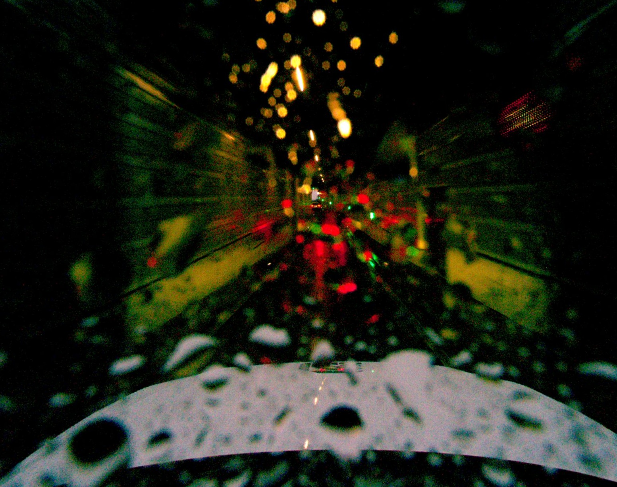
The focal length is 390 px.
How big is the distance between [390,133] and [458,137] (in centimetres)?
745

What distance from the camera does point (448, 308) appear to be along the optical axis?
6375 millimetres

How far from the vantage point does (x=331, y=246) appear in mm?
23132

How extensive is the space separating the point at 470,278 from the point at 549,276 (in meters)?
2.49

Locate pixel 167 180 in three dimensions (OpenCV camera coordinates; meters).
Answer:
(-2.07, -0.92, 5.72)

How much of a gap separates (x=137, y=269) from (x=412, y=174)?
8.36 meters

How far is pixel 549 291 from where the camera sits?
171 inches

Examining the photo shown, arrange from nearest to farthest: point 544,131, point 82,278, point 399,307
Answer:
point 82,278 < point 544,131 < point 399,307

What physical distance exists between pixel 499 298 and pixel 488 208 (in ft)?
4.48

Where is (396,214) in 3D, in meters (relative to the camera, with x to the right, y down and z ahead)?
(3.22, -1.07, 13.97)

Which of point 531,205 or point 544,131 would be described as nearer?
point 544,131

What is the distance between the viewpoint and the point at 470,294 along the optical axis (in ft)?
22.5

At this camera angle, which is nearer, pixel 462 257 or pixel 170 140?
pixel 170 140

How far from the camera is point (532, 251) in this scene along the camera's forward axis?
15.3 feet

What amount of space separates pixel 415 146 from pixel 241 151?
4841mm

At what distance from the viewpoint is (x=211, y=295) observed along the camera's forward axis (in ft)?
24.8

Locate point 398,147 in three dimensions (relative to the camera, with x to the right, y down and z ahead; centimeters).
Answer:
(312, -330, 1308)

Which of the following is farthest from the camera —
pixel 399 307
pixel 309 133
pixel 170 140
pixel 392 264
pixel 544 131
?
pixel 309 133

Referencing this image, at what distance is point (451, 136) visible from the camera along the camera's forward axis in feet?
24.4

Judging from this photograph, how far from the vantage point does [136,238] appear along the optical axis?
4886 millimetres

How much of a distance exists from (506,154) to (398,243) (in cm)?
864

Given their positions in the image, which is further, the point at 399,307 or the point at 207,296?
the point at 207,296

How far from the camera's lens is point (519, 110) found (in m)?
4.10
